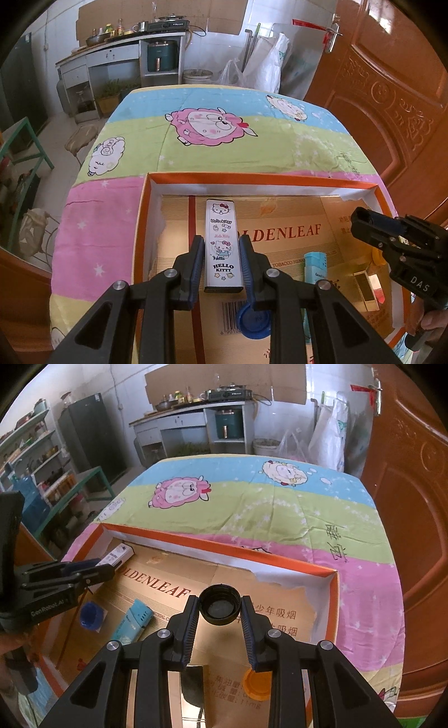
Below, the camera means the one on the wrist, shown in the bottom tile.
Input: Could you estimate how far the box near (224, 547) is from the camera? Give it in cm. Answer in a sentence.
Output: From where the picture was taken, the box near (224, 547) is about 15.5 centimeters away.
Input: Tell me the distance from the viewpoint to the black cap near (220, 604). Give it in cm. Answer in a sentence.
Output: From where the picture was taken, the black cap near (220, 604) is about 12.9 centimeters away.
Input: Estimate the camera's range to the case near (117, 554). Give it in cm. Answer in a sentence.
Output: Measured from the camera, the case near (117, 554) is 18.8 centimeters away.
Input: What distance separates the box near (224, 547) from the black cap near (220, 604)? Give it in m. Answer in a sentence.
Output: Between the box near (224, 547) and the black cap near (220, 604), the distance is 0.052 meters.
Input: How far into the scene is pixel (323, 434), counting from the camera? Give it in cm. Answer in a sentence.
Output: Relative to the camera, pixel (323, 434) sits at a depth of 77.4 centimeters.
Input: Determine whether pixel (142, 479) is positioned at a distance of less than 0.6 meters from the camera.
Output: Yes
